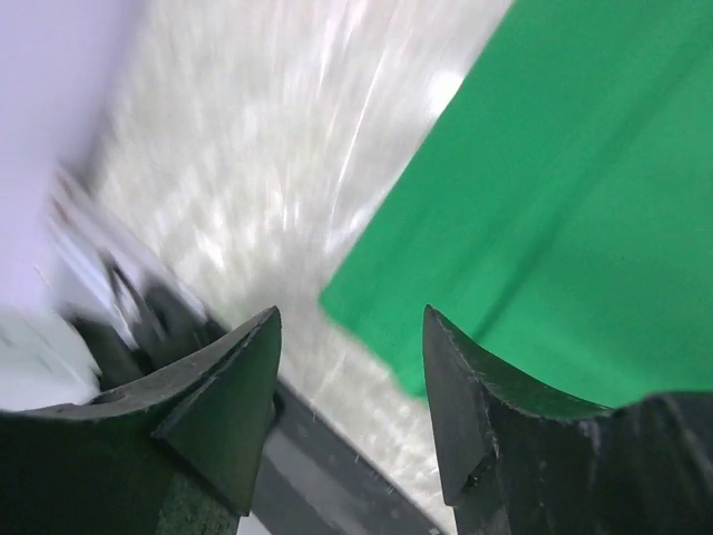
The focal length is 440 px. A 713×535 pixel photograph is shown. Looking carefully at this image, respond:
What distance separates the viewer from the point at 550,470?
5.1 centimetres

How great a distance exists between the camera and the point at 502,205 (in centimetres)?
27.4

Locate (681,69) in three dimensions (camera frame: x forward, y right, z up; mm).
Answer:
(226, 165, 102)

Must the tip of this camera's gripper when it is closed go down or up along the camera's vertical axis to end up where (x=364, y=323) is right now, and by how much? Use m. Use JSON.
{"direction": "down", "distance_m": 0.025}

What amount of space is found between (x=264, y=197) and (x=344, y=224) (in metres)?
0.08

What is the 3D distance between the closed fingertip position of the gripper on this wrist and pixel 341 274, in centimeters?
18.6

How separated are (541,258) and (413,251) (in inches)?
3.31

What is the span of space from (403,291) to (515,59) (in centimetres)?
16.4

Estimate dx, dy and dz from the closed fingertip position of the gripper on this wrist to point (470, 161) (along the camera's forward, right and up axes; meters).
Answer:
(0.133, 0.073, 0.086)

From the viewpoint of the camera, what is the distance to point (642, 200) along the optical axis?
238 mm

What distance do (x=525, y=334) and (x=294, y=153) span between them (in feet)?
0.72

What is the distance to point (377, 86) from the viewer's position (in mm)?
314

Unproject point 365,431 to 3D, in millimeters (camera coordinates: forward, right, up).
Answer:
(331, 0, -126)

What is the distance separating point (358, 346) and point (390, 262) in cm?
6.9

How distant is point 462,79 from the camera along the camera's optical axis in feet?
0.93

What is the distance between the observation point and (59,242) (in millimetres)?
522

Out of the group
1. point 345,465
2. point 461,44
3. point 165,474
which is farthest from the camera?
point 345,465

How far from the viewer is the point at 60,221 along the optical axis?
0.52 metres

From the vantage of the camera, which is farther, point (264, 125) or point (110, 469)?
point (264, 125)

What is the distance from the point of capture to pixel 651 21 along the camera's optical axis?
23.1 cm

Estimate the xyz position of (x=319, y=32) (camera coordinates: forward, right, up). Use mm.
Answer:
(335, -36, 179)

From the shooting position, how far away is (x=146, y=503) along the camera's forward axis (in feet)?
0.21

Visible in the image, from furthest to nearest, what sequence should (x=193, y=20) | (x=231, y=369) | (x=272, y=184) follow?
(x=193, y=20) → (x=272, y=184) → (x=231, y=369)

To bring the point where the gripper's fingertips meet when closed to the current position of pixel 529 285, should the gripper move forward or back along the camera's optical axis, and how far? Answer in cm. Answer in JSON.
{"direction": "forward", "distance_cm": 11.9}

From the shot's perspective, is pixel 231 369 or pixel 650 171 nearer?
pixel 231 369

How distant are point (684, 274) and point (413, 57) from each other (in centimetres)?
21.2

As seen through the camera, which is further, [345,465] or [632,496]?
[345,465]
